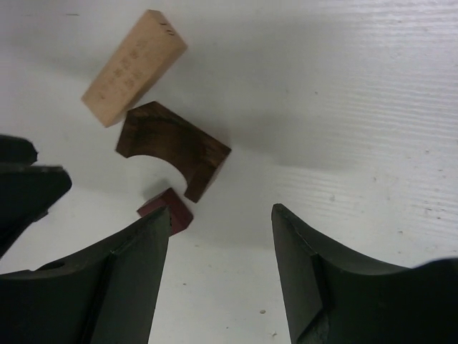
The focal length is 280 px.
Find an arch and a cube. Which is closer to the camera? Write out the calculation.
Arch: at (174, 147), depth ≈ 16.6 cm
Cube: at (179, 211), depth ≈ 20.2 cm
Compare the depths: 16.6 < 20.2
Closer to the camera: arch
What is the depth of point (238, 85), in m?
0.161
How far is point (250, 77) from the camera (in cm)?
15.7
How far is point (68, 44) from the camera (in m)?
0.181
